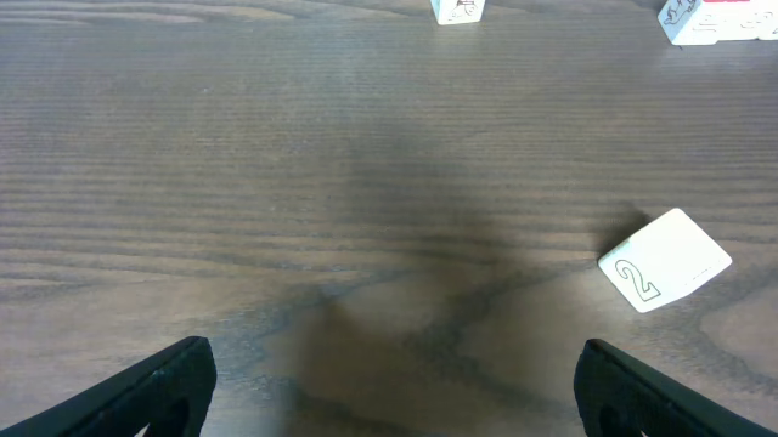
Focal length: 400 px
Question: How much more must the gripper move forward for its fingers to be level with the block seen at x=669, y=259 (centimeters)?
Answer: Looks like 6.6 cm.

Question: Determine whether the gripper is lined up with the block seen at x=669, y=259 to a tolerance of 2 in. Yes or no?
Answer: no

